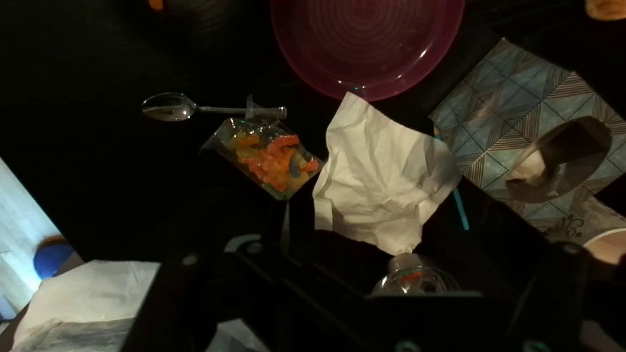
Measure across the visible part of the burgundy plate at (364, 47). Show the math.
Real span ≈ 16.5 cm
Edge pixels: (281, 50), (446, 50)
Apparent span = 446 − 281 = 165 px
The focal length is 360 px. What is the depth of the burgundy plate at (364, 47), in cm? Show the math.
Depth = focal length × real span ÷ apparent span = 360 × 16.5 ÷ 165 = 36.0 cm
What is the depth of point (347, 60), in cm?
38.4
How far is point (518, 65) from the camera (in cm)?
30.7
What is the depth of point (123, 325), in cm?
22.7
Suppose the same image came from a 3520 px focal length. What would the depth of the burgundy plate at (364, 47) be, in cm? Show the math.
Depth = focal length × real span ÷ apparent span = 3520 × 16.5 ÷ 165 = 352.0 cm
